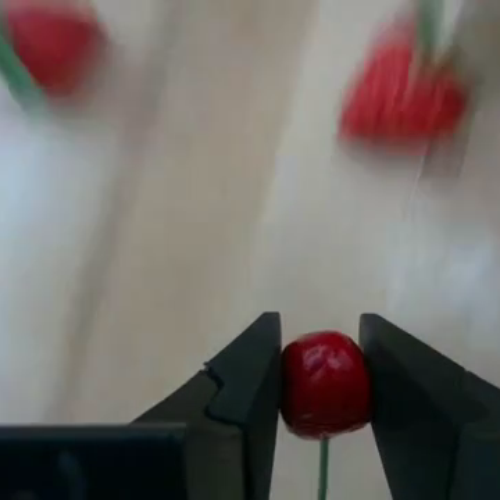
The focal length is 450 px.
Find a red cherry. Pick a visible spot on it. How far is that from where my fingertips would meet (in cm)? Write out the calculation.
Where the fingertips would meet: pixel (320, 333), depth ~ 11.0 cm
Red cherry: pixel (325, 382), depth ~ 8.7 cm
Ahead = object depth - fingertip depth = 8.7 - 11.0 = -2.3 cm
Right of the fingertips ~ -0.1 cm
Down from the fingertips ~ 0.6 cm
Total distance = sqrt(ahead**2 + right**2 + down**2) = sqrt((-2.3)**2 + (-0.1)**2 + 0.6**2) = 2.4 cm
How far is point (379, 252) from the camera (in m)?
0.137
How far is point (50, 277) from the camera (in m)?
0.149
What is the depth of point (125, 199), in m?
0.148
